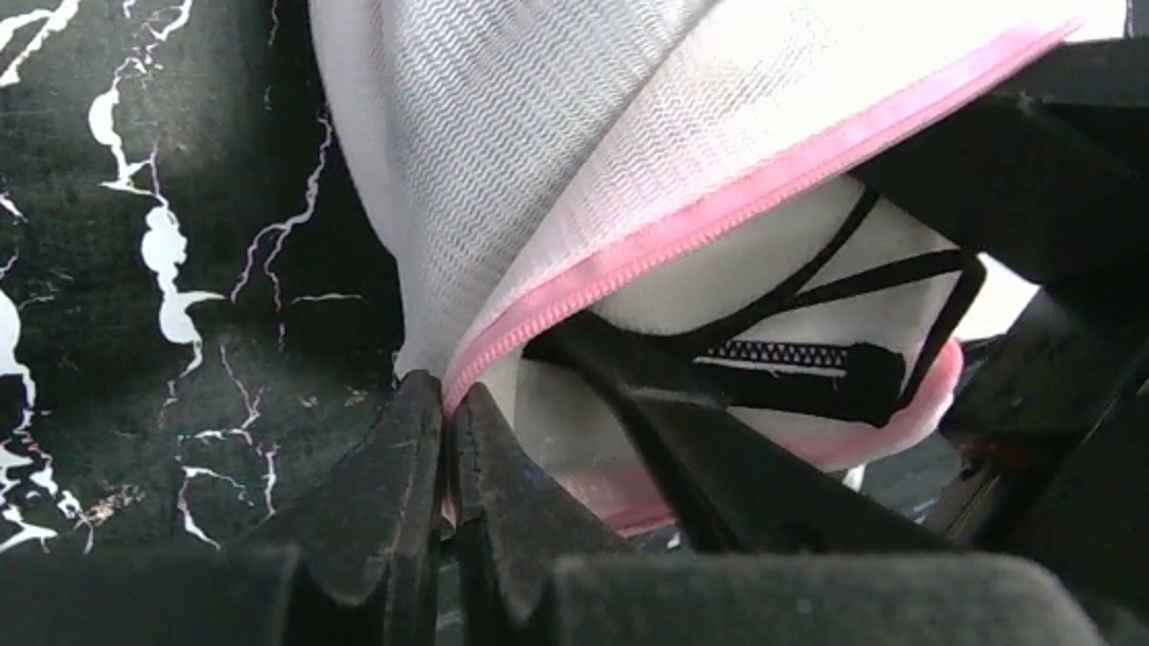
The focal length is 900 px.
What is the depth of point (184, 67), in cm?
16.7
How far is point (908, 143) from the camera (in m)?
0.163
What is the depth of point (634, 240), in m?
0.125
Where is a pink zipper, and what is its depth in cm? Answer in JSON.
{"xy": [916, 108], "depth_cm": 12.4}
